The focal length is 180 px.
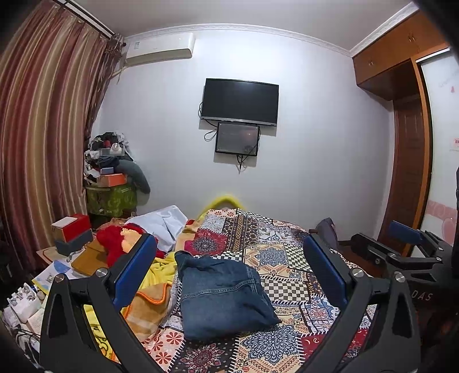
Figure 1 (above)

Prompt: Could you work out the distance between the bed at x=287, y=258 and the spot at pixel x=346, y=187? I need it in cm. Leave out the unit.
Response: 160.1

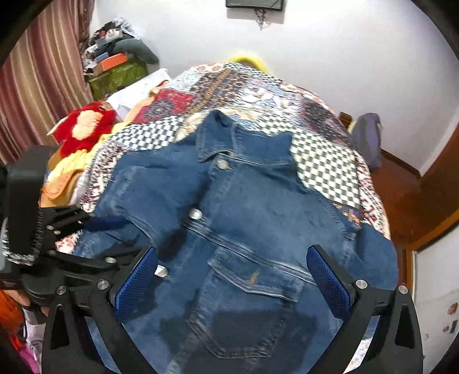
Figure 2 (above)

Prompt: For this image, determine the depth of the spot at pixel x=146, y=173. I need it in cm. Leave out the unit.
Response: 28.6

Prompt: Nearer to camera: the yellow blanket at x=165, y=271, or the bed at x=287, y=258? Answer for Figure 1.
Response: yellow blanket

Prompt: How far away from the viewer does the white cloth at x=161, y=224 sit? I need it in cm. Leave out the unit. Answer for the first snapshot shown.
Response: 102.0

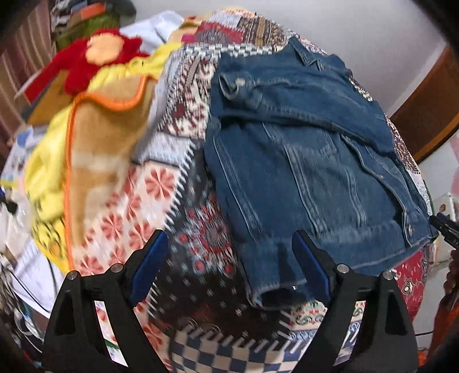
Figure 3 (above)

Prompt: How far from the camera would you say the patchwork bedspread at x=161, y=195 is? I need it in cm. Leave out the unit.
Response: 21.4

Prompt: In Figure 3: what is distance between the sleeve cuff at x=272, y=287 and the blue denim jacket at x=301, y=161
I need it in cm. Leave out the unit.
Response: 14.2

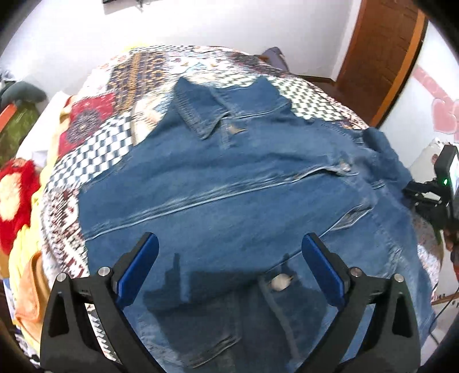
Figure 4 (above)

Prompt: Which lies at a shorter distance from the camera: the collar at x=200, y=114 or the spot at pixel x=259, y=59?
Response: collar at x=200, y=114

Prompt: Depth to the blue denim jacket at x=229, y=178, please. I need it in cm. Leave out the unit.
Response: 20.6

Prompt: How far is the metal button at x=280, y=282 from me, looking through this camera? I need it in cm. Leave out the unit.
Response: 15.3

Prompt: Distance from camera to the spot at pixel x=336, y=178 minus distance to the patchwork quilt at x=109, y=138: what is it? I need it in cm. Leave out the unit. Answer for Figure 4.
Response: -4.1

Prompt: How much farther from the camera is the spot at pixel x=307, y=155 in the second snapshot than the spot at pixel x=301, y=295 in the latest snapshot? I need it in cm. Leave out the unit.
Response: 23.0

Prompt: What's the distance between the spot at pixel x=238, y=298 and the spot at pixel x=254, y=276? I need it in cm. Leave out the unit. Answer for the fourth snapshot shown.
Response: 2.8

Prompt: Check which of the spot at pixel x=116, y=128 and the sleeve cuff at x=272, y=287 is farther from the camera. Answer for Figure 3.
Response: spot at pixel x=116, y=128

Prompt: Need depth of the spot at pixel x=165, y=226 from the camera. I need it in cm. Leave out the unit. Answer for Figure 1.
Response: 103.4

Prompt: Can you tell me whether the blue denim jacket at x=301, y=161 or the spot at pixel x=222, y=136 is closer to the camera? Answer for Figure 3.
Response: blue denim jacket at x=301, y=161

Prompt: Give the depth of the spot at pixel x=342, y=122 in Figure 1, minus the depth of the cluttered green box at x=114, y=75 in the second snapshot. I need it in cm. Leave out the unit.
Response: 62.8

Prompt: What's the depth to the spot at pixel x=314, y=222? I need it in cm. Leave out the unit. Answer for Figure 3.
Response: 15.1

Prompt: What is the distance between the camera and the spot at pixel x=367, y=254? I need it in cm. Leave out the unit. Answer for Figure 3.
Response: 12.3

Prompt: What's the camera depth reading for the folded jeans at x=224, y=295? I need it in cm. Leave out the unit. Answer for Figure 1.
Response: 39.5

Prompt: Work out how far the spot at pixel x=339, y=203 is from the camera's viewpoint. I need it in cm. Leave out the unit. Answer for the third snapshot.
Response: 15.5

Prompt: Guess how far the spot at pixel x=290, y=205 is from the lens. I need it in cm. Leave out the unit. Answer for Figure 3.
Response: 16.1

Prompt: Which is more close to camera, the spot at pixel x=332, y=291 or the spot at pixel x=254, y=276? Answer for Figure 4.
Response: spot at pixel x=332, y=291

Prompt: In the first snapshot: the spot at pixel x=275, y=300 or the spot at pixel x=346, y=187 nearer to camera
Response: spot at pixel x=275, y=300

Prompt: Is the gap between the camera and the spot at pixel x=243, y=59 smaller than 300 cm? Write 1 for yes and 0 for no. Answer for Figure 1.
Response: 1

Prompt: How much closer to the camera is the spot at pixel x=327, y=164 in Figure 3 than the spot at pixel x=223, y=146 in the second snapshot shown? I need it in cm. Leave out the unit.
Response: 12.1

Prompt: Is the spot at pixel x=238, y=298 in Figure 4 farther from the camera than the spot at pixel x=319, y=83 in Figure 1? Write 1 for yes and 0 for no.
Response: 0

